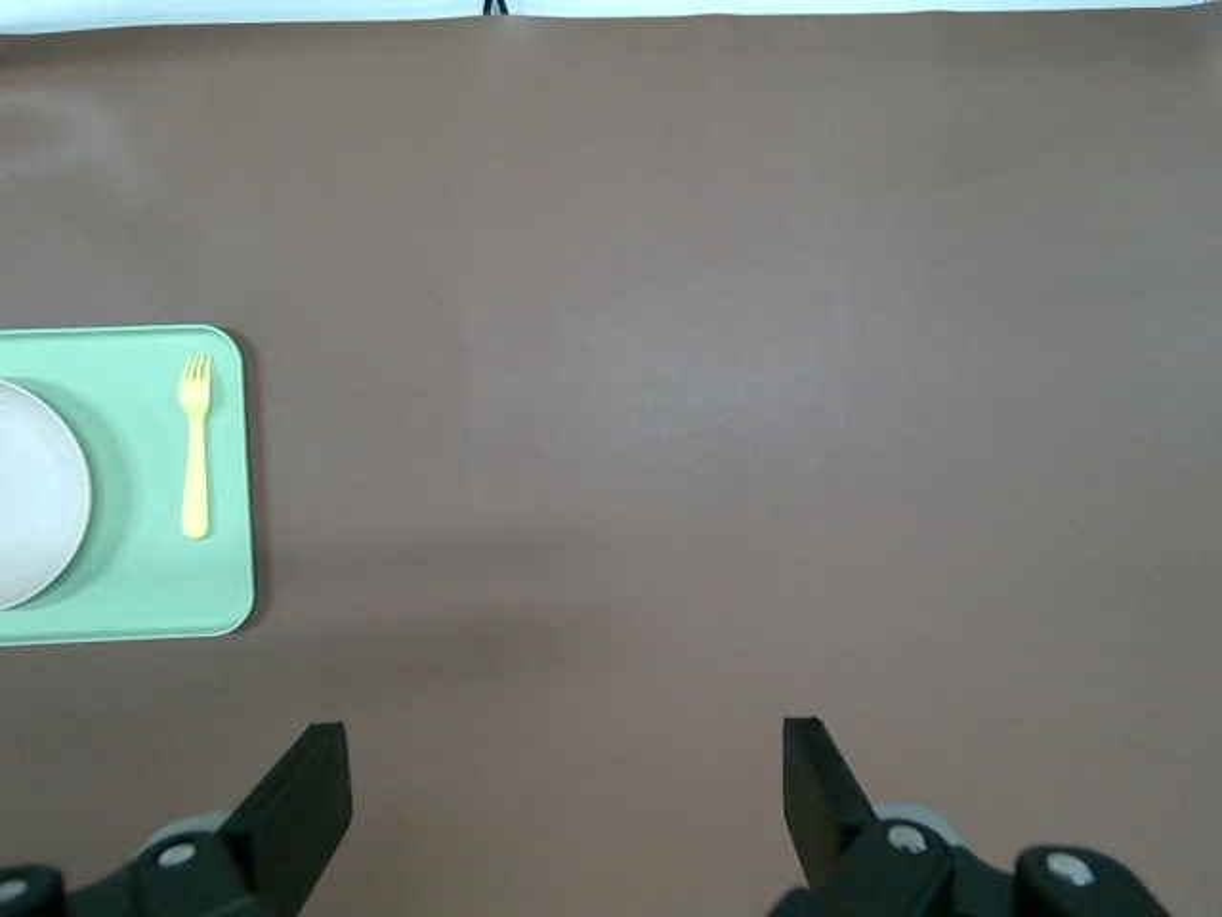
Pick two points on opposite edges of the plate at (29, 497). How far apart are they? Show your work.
Real span ≈ 15.6 cm
Opposite edges: (45, 404), (45, 587)
Span in the image = 587 - 404 = 183 px
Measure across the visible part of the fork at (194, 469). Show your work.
Real span ≈ 15.8 cm
Opposite edges: (194, 354), (194, 539)
Span in the image = 539 - 354 = 185 px
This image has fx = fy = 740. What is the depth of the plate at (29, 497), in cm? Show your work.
Depth = focal length * real span / span in the image = 740 * 15.6 / 183 = 63.1 cm
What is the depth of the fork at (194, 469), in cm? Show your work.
Depth = focal length * real span / span in the image = 740 * 15.8 / 185 = 63.2 cm
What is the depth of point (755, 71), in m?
0.63
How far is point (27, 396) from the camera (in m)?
0.61
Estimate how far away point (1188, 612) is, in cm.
65.9
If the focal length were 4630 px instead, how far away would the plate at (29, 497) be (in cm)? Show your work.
Depth = focal length * real span / span in the image = 4630 * 15.6 / 183 = 394.7 cm
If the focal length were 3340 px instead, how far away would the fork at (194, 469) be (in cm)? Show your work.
Depth = focal length * real span / span in the image = 3340 * 15.8 / 185 = 285.3 cm
